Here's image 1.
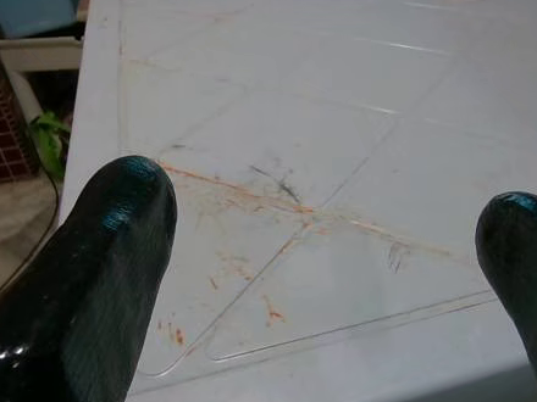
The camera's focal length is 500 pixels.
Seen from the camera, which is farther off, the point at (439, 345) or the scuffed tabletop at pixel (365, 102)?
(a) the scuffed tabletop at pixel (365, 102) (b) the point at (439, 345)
a
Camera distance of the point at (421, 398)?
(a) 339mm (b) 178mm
b
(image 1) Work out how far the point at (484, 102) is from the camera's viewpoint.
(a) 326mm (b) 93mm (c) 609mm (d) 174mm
a
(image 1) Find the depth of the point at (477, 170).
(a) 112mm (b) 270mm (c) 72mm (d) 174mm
b
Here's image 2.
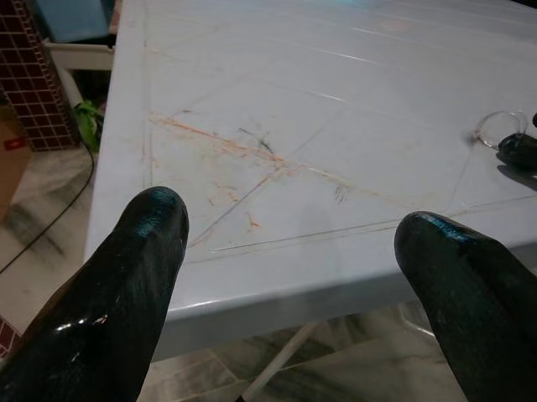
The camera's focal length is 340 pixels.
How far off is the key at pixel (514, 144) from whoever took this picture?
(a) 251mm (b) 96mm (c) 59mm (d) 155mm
a
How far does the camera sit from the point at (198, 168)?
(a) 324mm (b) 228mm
b
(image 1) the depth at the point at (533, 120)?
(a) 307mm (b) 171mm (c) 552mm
a
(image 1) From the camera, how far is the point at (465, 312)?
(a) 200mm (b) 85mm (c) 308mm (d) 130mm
a
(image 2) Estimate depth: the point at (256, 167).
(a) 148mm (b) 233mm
b
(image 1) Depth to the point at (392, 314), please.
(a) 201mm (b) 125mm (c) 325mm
a
